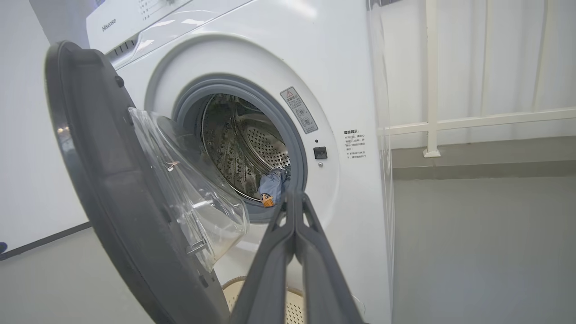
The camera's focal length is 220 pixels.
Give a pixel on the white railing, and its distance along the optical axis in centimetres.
<477, 121>, 91.5 cm
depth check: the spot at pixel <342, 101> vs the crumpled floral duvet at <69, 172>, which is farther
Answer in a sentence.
The camera can't see the crumpled floral duvet from here.
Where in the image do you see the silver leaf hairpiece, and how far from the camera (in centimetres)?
I can't answer that: there isn't a silver leaf hairpiece in the photo.
